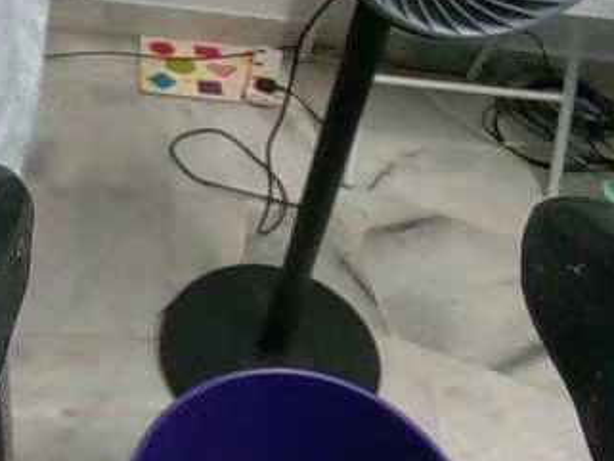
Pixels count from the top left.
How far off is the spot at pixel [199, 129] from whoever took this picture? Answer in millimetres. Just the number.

1327

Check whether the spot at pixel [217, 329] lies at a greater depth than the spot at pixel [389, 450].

Yes.

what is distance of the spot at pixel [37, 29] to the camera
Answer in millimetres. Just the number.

309

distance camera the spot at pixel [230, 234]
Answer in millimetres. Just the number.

1169

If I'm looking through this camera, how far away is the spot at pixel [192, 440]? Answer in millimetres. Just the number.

655

